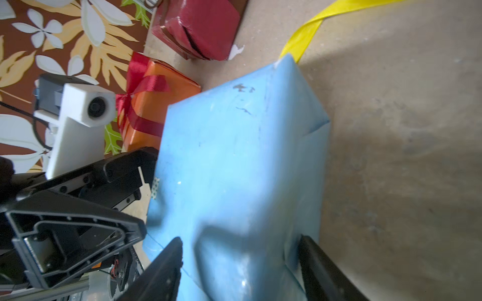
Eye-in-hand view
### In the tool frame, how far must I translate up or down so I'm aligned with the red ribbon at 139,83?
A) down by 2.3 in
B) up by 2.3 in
B

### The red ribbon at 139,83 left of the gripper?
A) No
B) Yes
B

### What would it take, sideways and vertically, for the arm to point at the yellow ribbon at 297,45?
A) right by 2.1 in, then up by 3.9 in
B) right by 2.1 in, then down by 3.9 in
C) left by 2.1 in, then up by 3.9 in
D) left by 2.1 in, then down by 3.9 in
A

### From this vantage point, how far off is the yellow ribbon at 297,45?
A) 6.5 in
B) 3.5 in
A

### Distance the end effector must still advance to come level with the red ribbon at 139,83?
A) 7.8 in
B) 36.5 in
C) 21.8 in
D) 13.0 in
A

